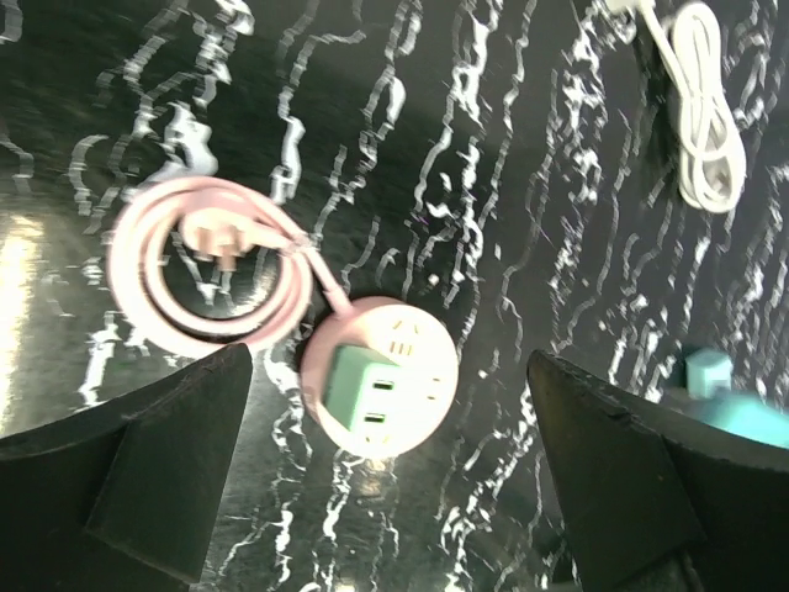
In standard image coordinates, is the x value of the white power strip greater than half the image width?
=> yes
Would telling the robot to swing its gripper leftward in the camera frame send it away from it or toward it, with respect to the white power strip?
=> away from it
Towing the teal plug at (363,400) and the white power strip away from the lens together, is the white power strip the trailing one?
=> no
